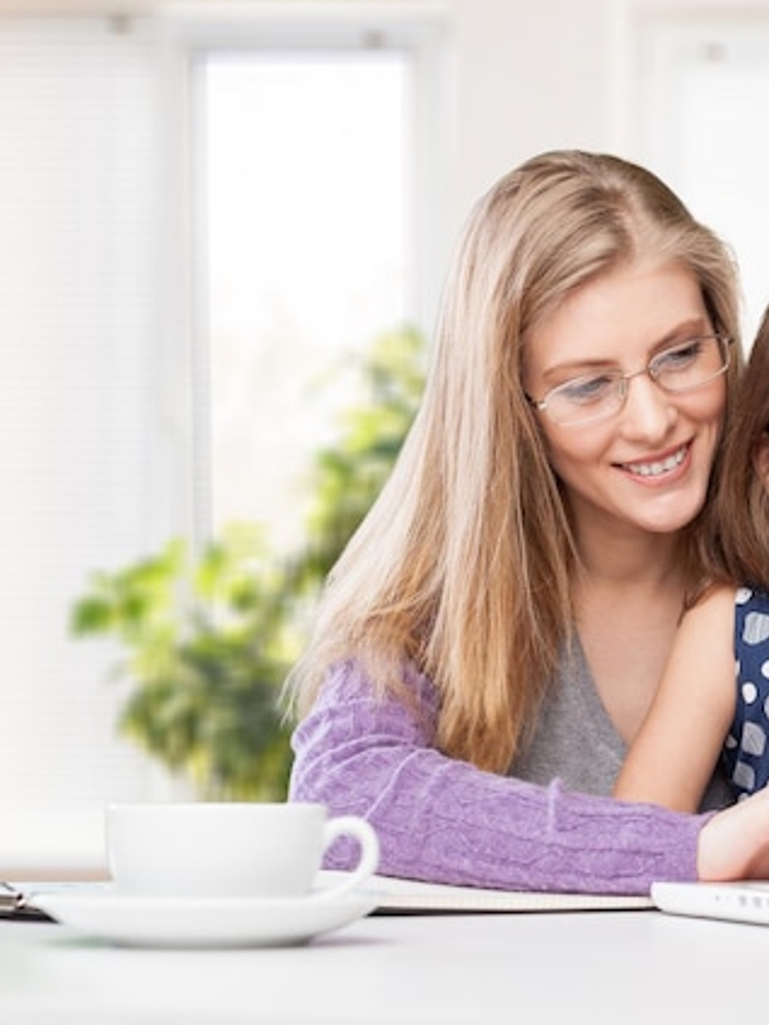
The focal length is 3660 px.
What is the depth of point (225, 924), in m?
1.39
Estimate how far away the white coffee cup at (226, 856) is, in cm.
142.4
